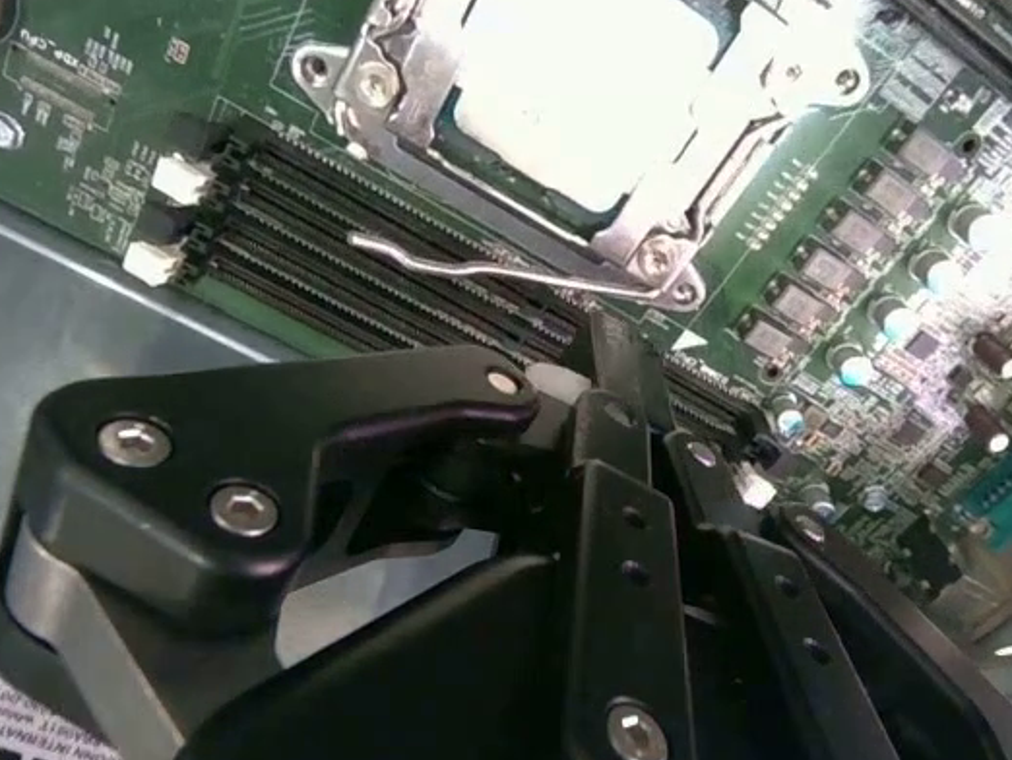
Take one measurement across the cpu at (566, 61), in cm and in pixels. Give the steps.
Real size: about 4.8 cm
Edge pixels: (475, 9), (685, 129)
Size in pixels = sqrt((685 - 475)^2 + (129 - 9)^2) = 242 px
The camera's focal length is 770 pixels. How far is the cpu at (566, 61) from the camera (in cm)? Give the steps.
Distance from the camera = focal length * real size / size in pixels = 770 * 4.8 / 242 = 15.3 cm
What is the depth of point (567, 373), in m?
0.137
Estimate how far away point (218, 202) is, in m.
0.162
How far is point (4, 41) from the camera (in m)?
0.156
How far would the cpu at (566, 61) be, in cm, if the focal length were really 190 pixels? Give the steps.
Distance from the camera = focal length * real size / size in pixels = 190 * 4.8 / 242 = 3.8 cm
